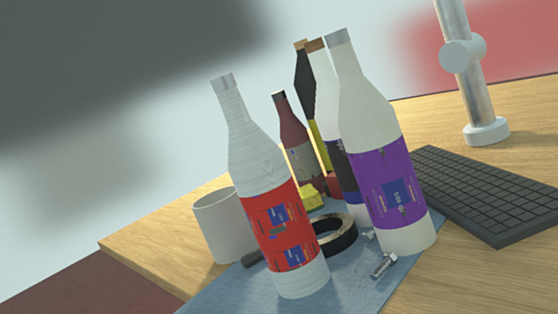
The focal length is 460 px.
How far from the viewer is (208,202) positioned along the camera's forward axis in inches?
33.51

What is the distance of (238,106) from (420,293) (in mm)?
305

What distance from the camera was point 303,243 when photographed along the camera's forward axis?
592mm

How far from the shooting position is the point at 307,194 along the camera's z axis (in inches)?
34.52

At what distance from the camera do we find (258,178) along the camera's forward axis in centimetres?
56.5

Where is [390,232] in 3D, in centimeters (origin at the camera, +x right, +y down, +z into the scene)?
(14.5, 9.9, 60.1)

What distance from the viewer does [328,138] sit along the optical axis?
2.309 feet

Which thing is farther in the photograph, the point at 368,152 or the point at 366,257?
the point at 366,257

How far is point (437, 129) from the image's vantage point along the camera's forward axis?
1.10 metres

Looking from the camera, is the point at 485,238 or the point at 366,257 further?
the point at 366,257

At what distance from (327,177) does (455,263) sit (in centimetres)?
36.2

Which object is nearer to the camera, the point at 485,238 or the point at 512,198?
the point at 485,238

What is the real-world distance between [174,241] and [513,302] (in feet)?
2.45

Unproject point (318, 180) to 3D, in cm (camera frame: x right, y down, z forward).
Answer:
(8.2, 4.8, 96.0)

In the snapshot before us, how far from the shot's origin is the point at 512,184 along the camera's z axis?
25.63 inches

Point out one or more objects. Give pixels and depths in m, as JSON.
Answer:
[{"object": "bottle", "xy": [298, 145], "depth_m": 0.940}, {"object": "bolt", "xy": [385, 263], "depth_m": 0.583}]

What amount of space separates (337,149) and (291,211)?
0.16m

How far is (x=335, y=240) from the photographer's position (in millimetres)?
675
